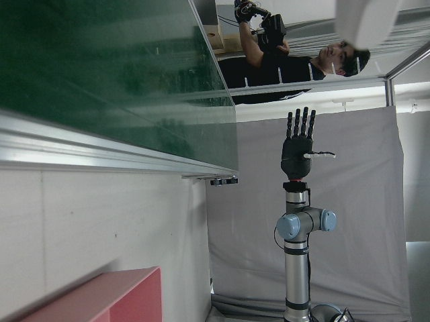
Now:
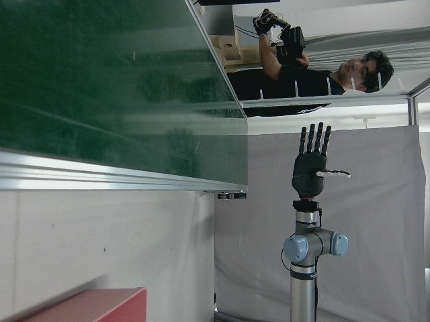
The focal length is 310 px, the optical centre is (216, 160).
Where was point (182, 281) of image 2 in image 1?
[182, 265]
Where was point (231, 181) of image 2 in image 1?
[227, 166]
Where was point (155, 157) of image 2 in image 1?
[176, 142]
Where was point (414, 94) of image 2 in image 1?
[391, 77]
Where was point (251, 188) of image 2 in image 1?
[242, 173]
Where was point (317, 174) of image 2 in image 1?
[304, 156]
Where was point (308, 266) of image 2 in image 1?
[300, 242]
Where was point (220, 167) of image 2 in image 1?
[218, 152]
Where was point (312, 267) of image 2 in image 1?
[304, 243]
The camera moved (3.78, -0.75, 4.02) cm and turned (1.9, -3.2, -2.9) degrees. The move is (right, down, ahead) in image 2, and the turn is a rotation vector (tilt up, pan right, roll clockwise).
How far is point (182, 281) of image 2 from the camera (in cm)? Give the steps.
Match in image 1: (182, 265)
Lens distortion: small
Corrected for the turn = (182, 265) rotated by (-1.9, 3.2, 2.9) degrees = (194, 275)
Shift in x = 194 - 182 = 12 px
Pixels from centre = 194 - 216 = -22 px
Depth = (focal length * move right - pixels from centre * move ahead) / shift = (310 * 3.78 - (-22) * 4.02) / 12 = (1171.8 - (-88.44)) / 12 = 1260.24 / 12 = 105.0 cm
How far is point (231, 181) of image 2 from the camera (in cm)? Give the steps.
Match in image 1: (227, 166)
Lens distortion: small
Corrected for the turn = (227, 166) rotated by (-1.9, 3.2, 2.9) degrees = (244, 177)
Shift in x = 244 - 231 = 13 px
Pixels from centre = 244 - 216 = 28 px
Depth = (focal length * move right - pixels from centre * move ahead) / shift = (310 * 3.78 - 28 * 4.02) / 13 = (1171.8 - 112.56) / 13 = 1059.24 / 13 = 81.5 cm
